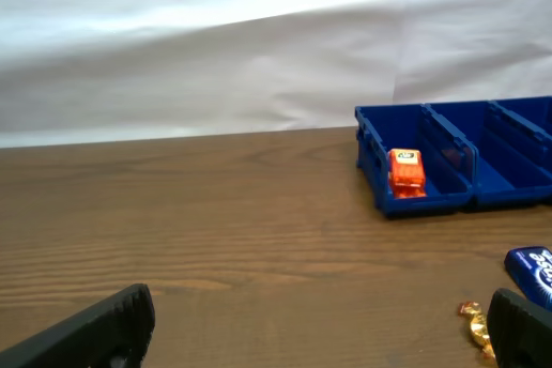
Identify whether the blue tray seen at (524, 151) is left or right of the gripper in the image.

right

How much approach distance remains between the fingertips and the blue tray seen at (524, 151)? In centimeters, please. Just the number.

34.5

